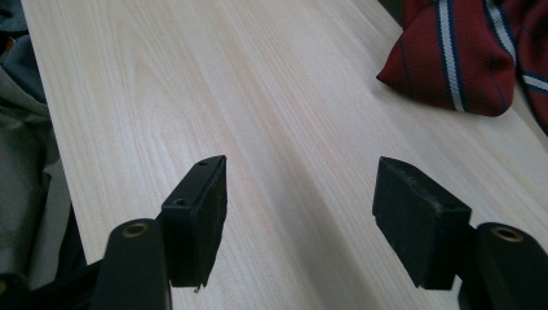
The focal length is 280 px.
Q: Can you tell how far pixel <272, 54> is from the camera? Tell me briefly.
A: Along the camera's viewing axis, pixel <272, 54> is 18.1 cm out.
